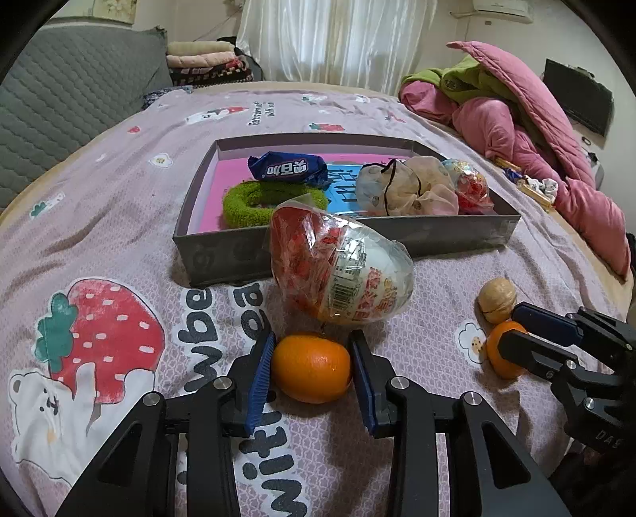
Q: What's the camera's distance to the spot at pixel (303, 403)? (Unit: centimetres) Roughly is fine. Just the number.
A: 10
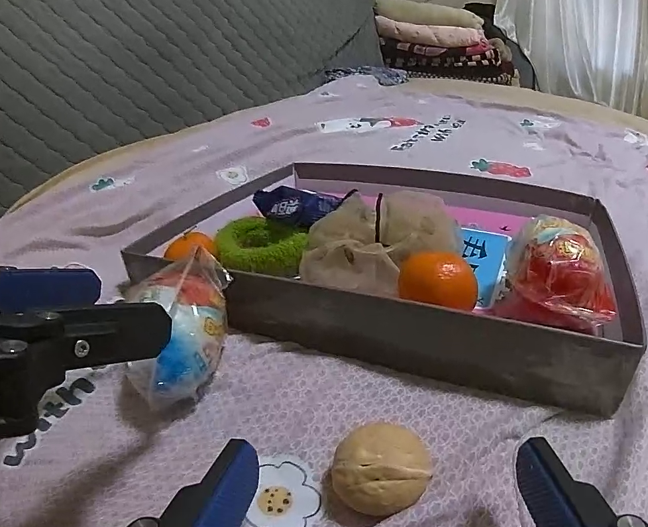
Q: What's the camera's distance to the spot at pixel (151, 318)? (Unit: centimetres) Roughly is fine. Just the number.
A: 13
